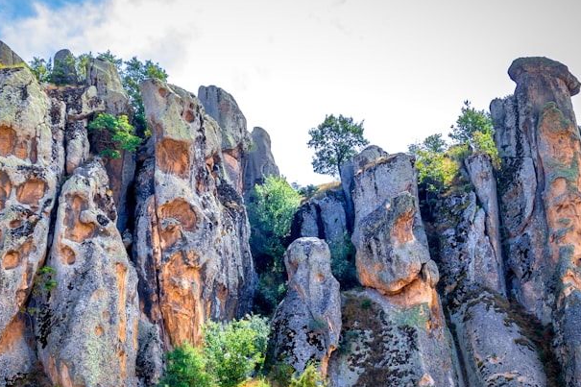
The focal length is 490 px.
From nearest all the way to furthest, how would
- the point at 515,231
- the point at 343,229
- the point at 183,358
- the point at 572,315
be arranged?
the point at 183,358
the point at 572,315
the point at 515,231
the point at 343,229

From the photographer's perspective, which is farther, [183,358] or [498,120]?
[498,120]

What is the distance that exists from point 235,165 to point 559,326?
2606 cm

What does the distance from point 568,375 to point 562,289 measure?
5.10 meters

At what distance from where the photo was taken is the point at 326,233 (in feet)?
133

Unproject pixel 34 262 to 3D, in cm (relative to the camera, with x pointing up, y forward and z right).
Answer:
(-308, 2069, -1157)

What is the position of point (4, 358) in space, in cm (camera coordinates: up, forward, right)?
(-684, 1857, -1190)

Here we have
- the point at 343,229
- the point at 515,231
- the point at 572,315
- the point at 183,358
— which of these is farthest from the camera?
the point at 343,229

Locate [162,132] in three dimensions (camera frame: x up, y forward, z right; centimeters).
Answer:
(375, 2991, -791)

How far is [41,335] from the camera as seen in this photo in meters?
19.8

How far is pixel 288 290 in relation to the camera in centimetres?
3055

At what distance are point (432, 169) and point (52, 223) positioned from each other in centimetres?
2728

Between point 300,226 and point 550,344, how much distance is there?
751 inches

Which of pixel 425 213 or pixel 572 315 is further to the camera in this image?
pixel 425 213

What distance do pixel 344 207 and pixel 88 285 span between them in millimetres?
25305

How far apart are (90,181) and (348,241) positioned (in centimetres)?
2030

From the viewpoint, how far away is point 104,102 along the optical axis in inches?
1239

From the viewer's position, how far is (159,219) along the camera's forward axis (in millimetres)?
27545

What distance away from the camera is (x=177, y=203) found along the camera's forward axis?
2854 cm

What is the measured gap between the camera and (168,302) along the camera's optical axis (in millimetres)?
25806

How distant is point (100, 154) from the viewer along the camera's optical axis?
1135 inches

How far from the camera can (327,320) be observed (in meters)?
28.6
